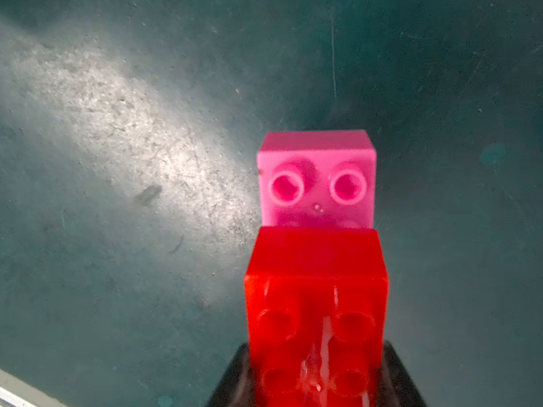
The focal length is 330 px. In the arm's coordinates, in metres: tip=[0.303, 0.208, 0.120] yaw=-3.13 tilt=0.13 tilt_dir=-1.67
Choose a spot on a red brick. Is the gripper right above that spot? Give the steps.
Red brick: pixel (314, 334)
Where the gripper would land: (303, 365)
Offset right in the picture ~ 0.002 m
Offset up in the picture ~ 0.020 m
Picture right, in the arm's axes = (cos(yaw), sin(yaw)) = (cos(-3.13), sin(-3.13)) = (-1.000, -0.012)
Picture up, in the arm's axes = (-sin(yaw), cos(yaw)) = (0.012, -1.000)
Move = offset right * picture right + offset up * picture up = 0.002 * (-1.000, -0.012) + 0.020 * (0.012, -1.000) = (-0.002, -0.020) m
Goal = tip + move = (0.303, 0.208) + (-0.002, -0.020) = (0.301, 0.188) m
Length of the move = sqrt((-0.002)**2 + (-0.020)**2) = 0.02010 m
Lined up (within 0.02 m)? 0.02010 >= 0.02, so no
